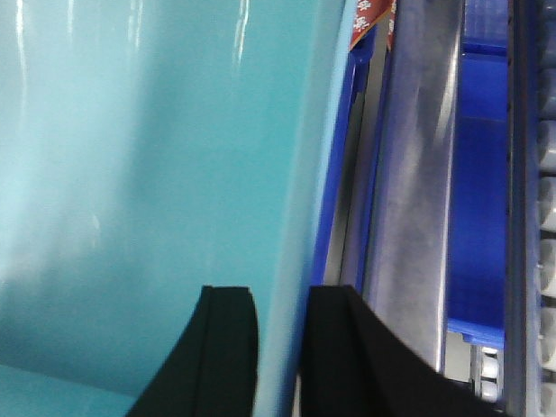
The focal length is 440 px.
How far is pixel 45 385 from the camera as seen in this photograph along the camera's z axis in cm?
20.6

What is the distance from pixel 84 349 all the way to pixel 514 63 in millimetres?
321

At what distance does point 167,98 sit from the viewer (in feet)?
0.605

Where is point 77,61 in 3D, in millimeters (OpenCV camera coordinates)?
(-88, -64, 194)

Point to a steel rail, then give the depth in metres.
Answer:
(419,173), 0.243 metres

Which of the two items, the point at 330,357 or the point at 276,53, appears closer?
the point at 330,357

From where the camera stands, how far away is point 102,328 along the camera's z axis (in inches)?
7.80

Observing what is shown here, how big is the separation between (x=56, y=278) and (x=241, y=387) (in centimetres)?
15.7

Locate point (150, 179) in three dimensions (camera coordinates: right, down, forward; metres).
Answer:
(-0.053, -0.012, 0.185)

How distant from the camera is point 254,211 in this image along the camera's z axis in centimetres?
20.5

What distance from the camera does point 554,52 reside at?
285 mm

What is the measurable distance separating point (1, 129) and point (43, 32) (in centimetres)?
5.1

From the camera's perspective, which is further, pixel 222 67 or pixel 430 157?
pixel 430 157

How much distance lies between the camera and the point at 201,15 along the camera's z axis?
19.6 cm

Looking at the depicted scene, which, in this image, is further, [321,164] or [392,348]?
[321,164]

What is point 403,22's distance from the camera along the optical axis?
27.9 cm

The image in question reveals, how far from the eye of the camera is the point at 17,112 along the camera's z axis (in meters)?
0.209

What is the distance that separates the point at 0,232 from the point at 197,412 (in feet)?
0.635

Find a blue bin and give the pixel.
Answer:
(477, 191)
